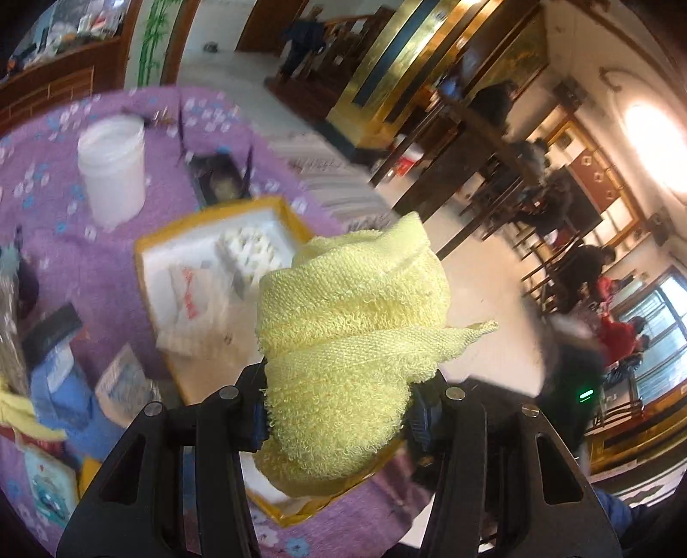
Q1. From where the camera is, is the spot at pixel (175, 122) the more distant one compared to the spot at pixel (510, 131)?
A1. Nope

Q2. How far is the spot at pixel (304, 294) from where the picture was taken in mm?
A2. 89

Q3. How far is the spot at pixel (175, 122) to the spot at pixel (337, 350) in mm?
A3. 539

